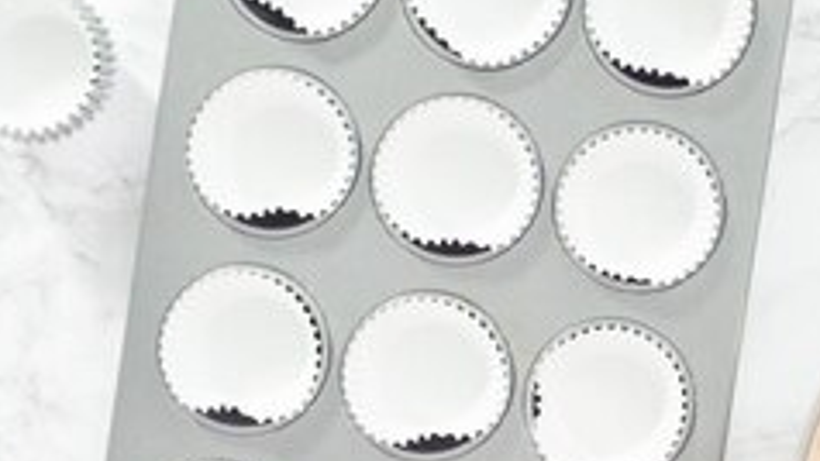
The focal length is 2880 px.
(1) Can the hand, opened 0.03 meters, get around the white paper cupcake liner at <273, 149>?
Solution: No.
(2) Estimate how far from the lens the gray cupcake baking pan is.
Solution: 1.23 meters.
